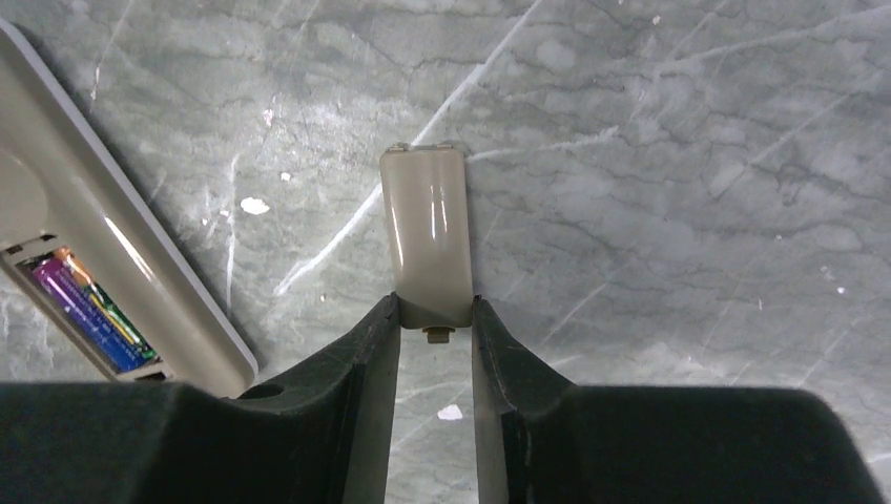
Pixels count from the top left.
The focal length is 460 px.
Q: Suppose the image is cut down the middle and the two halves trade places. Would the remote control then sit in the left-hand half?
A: No
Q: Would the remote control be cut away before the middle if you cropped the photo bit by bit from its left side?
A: Yes
